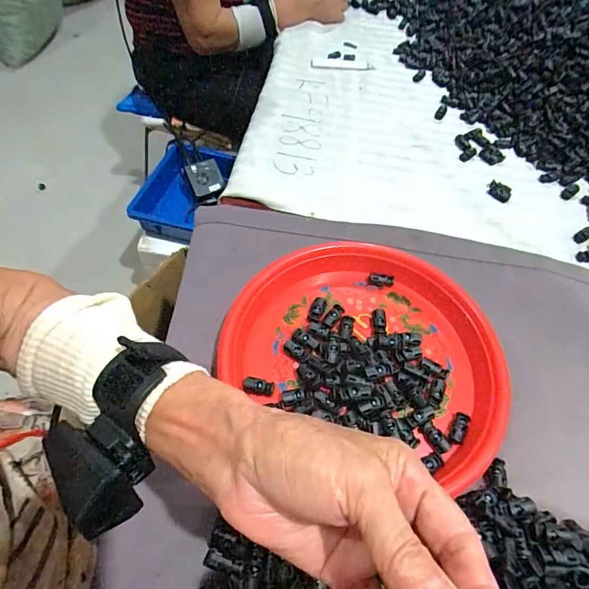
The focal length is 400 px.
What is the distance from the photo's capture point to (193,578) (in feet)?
0.956

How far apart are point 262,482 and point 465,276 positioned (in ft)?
1.185

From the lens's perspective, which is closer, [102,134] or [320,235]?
[320,235]

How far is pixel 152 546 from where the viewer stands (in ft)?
0.975

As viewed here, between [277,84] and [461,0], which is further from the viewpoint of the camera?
[461,0]

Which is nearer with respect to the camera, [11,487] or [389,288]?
[11,487]

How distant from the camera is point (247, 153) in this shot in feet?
1.797

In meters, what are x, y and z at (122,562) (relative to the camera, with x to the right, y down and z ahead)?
(-0.125, 0.194, 0.289)

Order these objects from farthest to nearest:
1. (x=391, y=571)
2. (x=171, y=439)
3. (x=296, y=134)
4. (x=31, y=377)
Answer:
(x=296, y=134) > (x=31, y=377) > (x=171, y=439) > (x=391, y=571)

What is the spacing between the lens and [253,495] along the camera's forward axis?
17.3 cm

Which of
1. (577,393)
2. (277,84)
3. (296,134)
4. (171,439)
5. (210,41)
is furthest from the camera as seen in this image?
(210,41)

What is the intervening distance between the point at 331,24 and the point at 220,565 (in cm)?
90.7

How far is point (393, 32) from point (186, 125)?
0.496 m

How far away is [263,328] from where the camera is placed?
399mm

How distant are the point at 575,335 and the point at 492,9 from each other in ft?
2.172

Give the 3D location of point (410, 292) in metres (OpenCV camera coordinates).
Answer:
(0.124, -0.002, 0.428)

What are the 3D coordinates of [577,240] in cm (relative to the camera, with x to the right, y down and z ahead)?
(34.7, -6.7, 49.0)

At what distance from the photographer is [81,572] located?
0.276 metres

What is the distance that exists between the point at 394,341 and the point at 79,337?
268 mm

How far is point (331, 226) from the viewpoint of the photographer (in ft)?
1.576

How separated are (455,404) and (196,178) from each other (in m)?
0.752

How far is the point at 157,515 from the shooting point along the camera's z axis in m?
0.306

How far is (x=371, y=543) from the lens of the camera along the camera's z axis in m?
0.149
